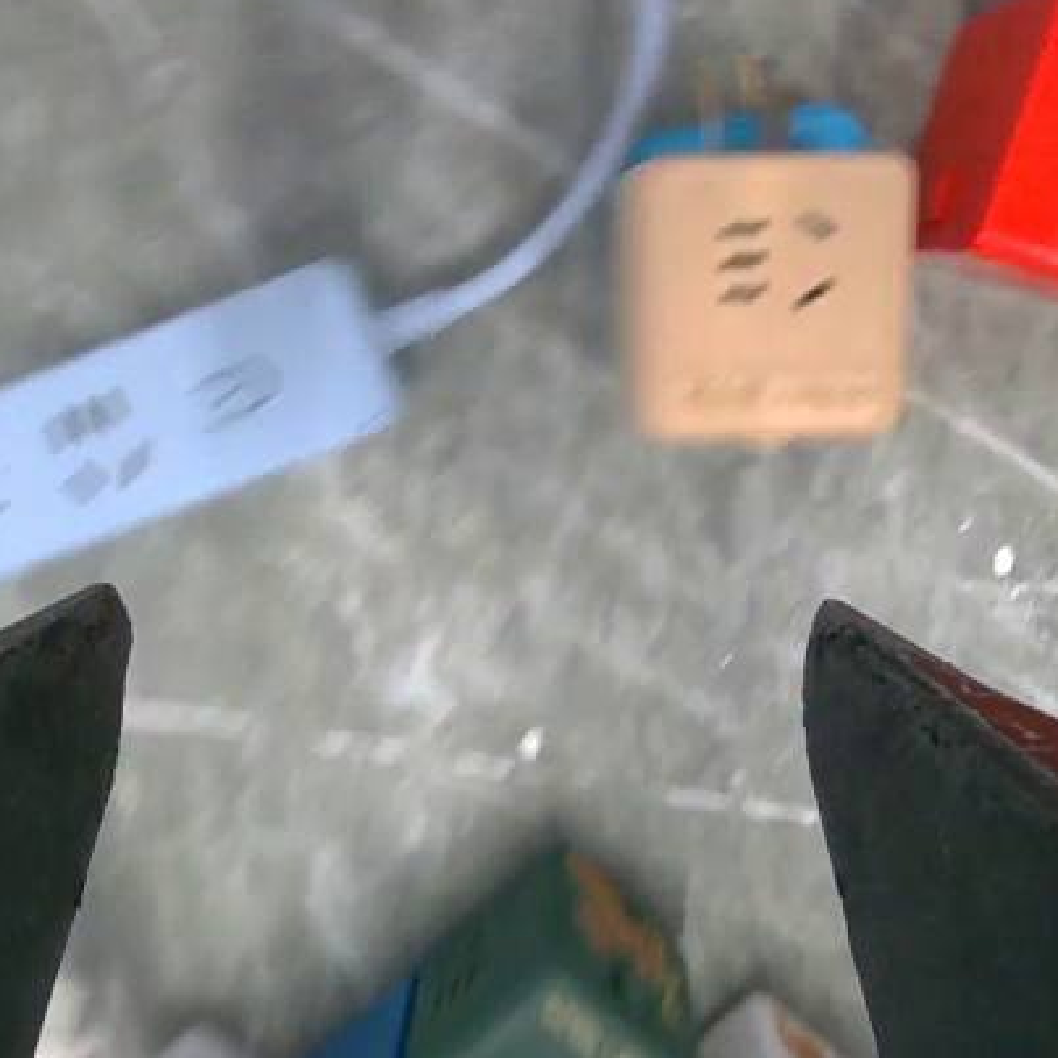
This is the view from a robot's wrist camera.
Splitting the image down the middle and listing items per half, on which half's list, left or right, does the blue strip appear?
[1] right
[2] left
[2] left
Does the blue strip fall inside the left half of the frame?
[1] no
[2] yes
[2] yes
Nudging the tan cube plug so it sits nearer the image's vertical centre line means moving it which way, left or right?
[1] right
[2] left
[2] left
